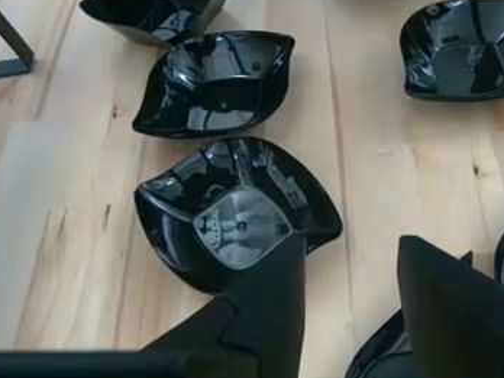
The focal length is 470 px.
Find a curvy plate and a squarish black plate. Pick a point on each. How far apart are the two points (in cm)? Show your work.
Curvy plate: pixel (477, 44), depth ≈ 29.1 cm
Squarish black plate: pixel (219, 78), depth ≈ 29.1 cm
Offset across the image ≈ 16.2 cm
Depth offset = 29.1 − 29.1 = 0.0 cm
Distance = √(offset across the image² + depth offset²) = √(16.2² + 0.0²) = 16.2 cm
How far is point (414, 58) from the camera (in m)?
0.28
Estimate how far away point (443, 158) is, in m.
0.27
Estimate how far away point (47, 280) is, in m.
0.26
